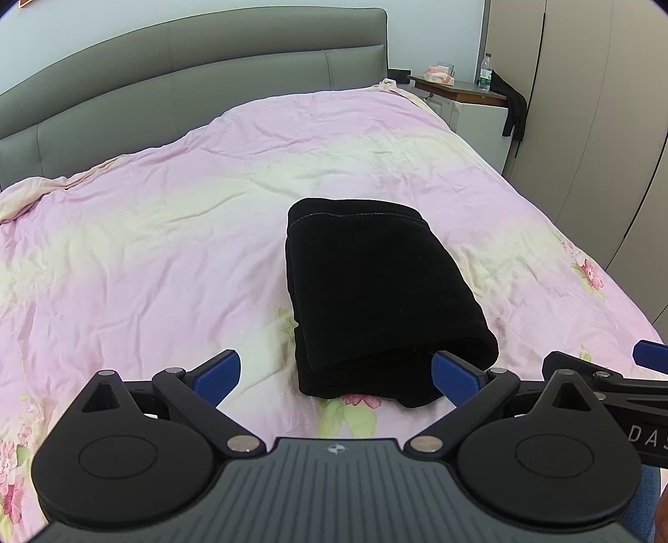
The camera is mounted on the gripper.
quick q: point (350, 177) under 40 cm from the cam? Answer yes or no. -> no
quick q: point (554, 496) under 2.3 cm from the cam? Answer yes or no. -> no
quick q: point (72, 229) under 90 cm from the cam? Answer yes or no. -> yes
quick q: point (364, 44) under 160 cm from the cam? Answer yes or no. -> yes
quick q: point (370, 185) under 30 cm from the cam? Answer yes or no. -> no
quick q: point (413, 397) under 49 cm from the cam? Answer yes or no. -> yes
